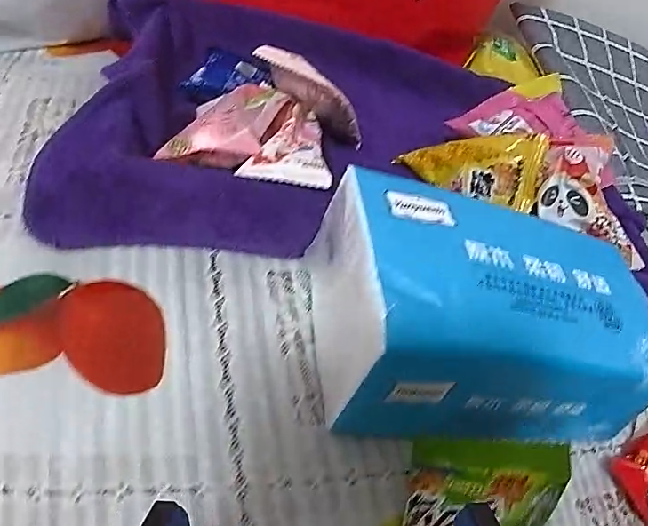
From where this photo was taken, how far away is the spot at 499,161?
Roughly 28.4 cm.
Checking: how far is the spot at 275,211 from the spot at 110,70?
Looks like 11.4 cm.
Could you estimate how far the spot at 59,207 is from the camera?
I'd estimate 20.1 cm.
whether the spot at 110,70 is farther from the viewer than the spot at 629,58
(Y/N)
N
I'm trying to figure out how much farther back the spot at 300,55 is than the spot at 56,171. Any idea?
My estimate is 17.2 cm.
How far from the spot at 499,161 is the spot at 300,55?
Around 16.8 cm.
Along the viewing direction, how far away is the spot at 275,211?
Roughly 22.6 cm from the viewpoint.
